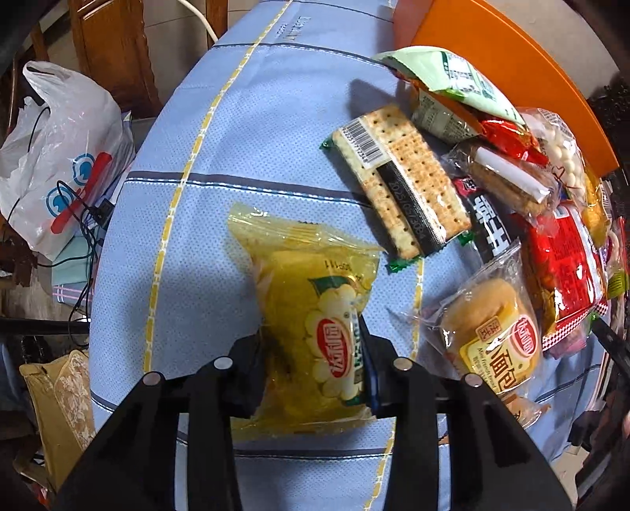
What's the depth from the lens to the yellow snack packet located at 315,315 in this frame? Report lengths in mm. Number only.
84
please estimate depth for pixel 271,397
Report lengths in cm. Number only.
8.7
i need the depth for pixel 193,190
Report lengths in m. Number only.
0.130
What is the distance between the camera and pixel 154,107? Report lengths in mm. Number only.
359
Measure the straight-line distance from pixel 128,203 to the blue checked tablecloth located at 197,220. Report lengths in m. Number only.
0.057
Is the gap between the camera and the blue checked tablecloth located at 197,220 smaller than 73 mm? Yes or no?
no
